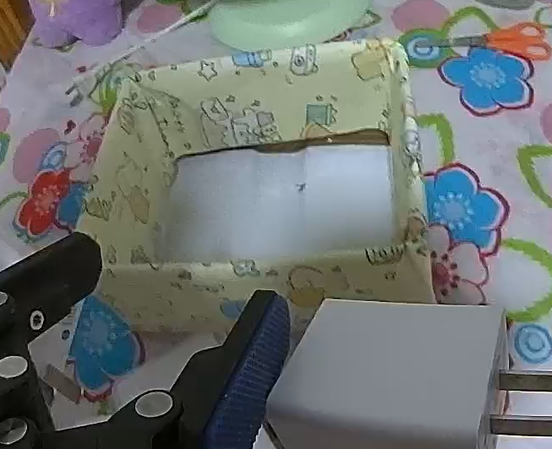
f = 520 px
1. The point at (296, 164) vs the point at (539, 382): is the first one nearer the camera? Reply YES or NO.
NO.
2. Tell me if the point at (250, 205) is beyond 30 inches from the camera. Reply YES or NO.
NO.
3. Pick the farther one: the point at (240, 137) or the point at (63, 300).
The point at (240, 137).
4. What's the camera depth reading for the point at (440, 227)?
Roughly 14 inches.
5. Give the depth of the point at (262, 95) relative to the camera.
Roughly 14 inches.
